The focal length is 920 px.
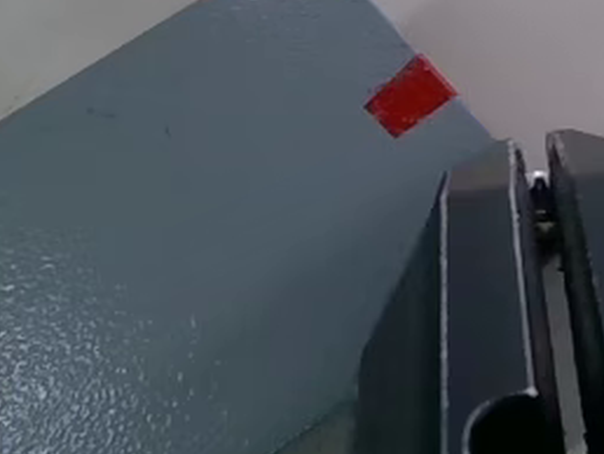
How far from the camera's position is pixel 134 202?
12.3 centimetres

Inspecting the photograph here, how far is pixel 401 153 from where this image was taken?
0.114 m

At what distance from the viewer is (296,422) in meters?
0.099

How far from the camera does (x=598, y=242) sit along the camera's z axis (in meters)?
0.073

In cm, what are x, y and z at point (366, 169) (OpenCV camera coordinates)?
(0.8, -0.7, 11.4)

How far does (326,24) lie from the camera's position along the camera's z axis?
13.0 centimetres

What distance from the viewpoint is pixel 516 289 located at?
0.073m

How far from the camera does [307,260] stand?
10.9cm

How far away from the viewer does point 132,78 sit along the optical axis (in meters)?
0.135

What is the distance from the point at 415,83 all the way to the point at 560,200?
0.036 m

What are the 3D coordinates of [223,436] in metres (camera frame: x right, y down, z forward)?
(-0.008, 0.021, 0.101)

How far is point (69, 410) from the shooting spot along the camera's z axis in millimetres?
110

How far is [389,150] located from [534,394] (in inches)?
2.17

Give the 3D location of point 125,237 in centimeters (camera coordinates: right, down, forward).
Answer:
(-2.1, 0.1, 12.0)
